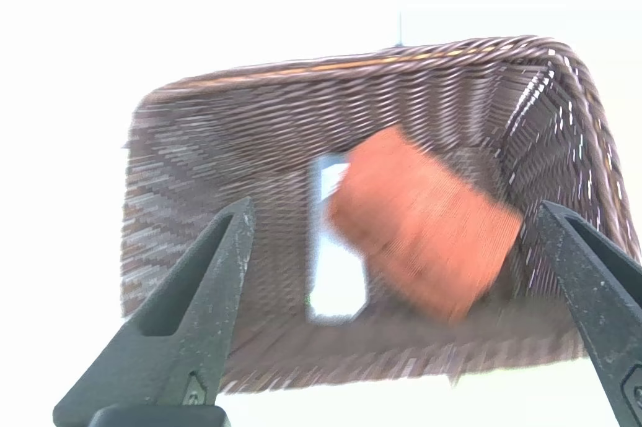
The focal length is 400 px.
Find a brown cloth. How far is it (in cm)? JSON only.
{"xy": [429, 229], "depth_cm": 26.0}
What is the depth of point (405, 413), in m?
0.30
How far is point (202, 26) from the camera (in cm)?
25.6
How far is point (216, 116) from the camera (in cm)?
28.9
